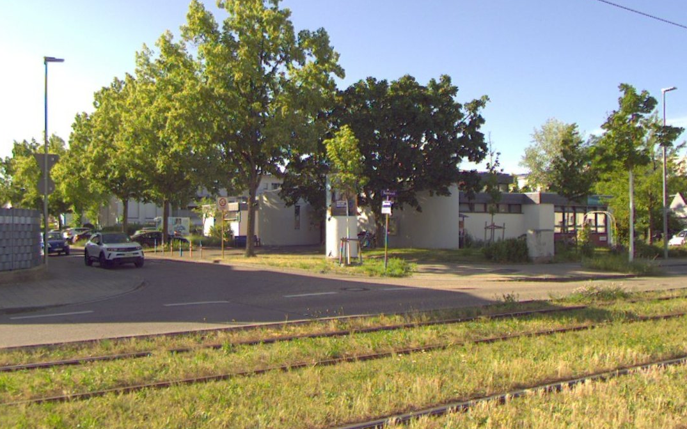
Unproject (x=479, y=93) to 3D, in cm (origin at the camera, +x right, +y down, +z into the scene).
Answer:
(705, -615, 3453)

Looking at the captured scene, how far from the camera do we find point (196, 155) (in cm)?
3873

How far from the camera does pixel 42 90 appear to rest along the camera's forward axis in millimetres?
20148

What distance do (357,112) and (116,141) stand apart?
18.8 metres

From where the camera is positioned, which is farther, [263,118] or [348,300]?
[263,118]

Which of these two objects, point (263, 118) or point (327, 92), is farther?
point (327, 92)

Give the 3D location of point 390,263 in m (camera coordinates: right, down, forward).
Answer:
(1.68, 1.74, 23.85)

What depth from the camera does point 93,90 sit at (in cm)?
4802

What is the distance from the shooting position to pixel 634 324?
9429 millimetres

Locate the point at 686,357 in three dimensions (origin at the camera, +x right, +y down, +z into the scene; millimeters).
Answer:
(3632, 1478, 7279)

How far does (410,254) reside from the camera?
95.5 ft

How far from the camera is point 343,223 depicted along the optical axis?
27454mm

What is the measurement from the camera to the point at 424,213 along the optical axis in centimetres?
3847

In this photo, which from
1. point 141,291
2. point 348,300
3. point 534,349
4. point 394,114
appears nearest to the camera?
point 534,349

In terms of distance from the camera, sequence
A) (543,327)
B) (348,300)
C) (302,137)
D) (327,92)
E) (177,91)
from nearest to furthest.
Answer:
(543,327)
(348,300)
(177,91)
(302,137)
(327,92)

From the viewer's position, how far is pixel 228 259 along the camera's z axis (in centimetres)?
2868

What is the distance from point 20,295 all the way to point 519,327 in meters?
10.6

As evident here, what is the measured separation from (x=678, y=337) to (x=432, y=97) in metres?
24.2

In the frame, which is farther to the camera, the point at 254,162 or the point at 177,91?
the point at 254,162

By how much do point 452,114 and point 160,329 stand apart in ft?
90.8

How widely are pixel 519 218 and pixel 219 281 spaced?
3235 cm

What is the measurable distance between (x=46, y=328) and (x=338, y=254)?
639 inches

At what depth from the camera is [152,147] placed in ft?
123
